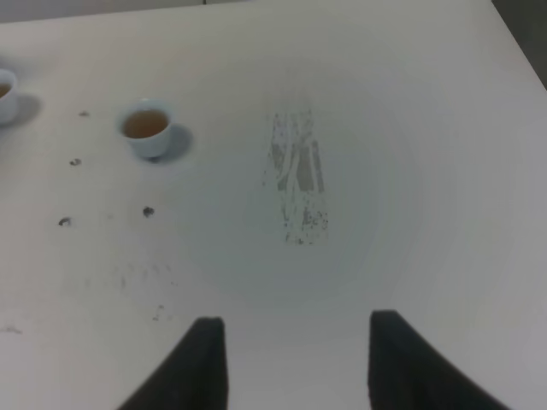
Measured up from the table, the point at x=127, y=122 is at 0.039m.
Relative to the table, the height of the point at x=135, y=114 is 0.040m.
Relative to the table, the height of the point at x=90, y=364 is 0.000m.
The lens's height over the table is 0.368m.
